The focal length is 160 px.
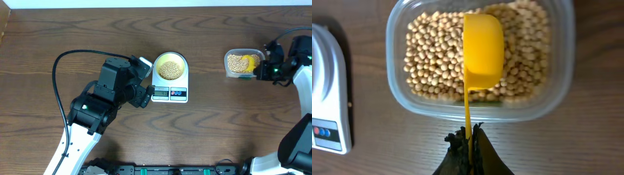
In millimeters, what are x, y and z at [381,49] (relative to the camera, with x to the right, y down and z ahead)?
(-133, -59, 246)

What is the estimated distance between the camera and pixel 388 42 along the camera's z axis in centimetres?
15.4

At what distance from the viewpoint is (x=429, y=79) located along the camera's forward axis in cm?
16.4

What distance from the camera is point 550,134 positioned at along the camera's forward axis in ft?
0.609

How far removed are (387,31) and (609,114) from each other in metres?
0.244

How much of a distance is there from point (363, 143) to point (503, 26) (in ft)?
0.961

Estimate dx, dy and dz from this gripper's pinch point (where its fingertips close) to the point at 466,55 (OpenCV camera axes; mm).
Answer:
(0, -57, 16)

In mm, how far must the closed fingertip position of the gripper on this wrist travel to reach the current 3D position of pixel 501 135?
119

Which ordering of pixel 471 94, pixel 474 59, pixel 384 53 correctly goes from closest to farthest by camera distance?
pixel 474 59
pixel 471 94
pixel 384 53

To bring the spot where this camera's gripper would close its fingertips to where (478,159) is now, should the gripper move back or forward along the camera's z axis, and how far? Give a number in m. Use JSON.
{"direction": "back", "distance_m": 0.032}

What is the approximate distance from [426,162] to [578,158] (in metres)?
0.199

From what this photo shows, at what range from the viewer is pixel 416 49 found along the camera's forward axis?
166 millimetres

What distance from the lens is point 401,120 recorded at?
0.246 meters

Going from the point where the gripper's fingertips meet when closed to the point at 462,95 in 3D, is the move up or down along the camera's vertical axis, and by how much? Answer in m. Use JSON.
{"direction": "up", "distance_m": 0.026}

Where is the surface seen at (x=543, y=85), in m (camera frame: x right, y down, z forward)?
(0.065, -0.001, 0.133)

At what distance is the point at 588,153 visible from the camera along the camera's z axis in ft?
0.576

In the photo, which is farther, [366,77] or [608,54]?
[366,77]

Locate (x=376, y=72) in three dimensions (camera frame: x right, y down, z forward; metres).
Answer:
(-0.145, -0.023, 0.253)

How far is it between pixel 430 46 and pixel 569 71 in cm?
12.8

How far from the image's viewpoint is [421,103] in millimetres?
157

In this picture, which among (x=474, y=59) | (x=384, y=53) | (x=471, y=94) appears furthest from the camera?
(x=384, y=53)

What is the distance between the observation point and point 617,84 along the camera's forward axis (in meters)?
0.164

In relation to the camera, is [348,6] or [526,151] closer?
[526,151]

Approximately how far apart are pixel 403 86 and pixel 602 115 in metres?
0.214

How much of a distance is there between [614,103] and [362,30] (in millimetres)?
356

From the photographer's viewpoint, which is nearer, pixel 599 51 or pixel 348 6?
pixel 599 51

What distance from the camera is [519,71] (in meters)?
0.145
